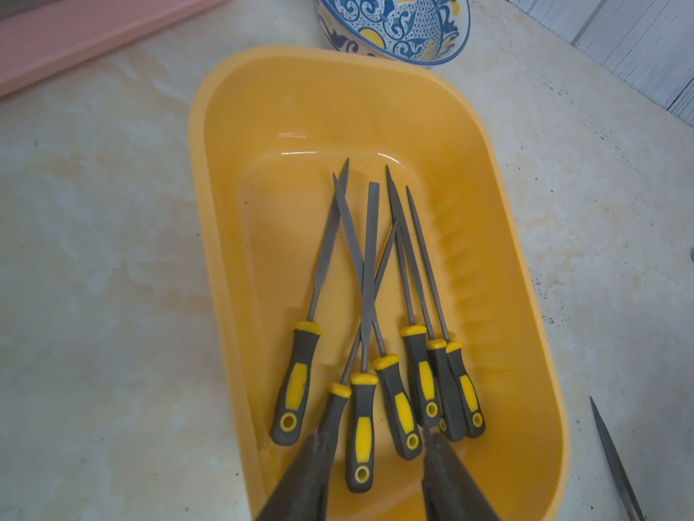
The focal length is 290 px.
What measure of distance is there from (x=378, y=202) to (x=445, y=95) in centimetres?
7.4

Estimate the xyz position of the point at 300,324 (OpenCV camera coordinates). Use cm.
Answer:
(-2.6, 3.5, 16.9)

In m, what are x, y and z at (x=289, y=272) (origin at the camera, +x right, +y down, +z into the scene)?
(-0.035, 0.008, 0.182)

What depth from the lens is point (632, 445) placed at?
26.0 centimetres

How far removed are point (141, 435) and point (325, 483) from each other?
0.366 feet

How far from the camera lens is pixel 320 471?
0.075 m

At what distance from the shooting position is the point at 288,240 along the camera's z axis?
18.6 cm

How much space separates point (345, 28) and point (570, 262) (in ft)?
0.930

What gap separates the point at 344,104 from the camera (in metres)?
0.181

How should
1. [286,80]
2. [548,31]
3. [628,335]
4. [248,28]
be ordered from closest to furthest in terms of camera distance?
[286,80] → [248,28] → [628,335] → [548,31]

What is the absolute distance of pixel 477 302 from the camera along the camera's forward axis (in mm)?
194

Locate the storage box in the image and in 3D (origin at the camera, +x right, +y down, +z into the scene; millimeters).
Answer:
(505, 226), at (96, -19, 171)

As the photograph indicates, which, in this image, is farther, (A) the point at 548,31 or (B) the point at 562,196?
(A) the point at 548,31

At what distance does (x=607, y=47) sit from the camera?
0.394 meters

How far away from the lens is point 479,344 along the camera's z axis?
0.644 ft

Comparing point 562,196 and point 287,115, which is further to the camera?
point 562,196

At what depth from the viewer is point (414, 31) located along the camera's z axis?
241 mm

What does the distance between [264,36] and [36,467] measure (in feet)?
0.846
